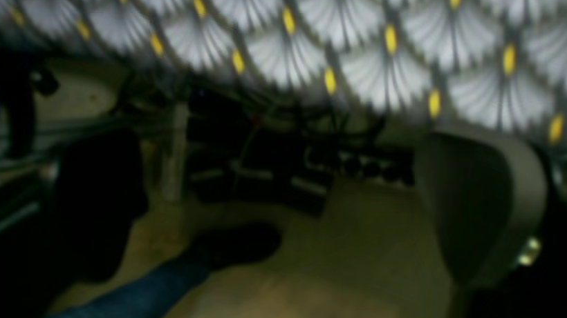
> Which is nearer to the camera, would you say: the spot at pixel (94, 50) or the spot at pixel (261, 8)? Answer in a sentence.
The spot at pixel (261, 8) is in front.
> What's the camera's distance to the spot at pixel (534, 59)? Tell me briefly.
Looks like 123 millimetres.
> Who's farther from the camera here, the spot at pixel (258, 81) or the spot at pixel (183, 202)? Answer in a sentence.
The spot at pixel (183, 202) is the more distant one.
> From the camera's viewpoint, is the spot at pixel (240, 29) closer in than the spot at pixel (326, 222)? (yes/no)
Yes.
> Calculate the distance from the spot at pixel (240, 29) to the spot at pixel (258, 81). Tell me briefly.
Around 22 millimetres.
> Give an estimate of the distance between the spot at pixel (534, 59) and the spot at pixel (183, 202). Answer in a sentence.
They're about 1014 millimetres apart.
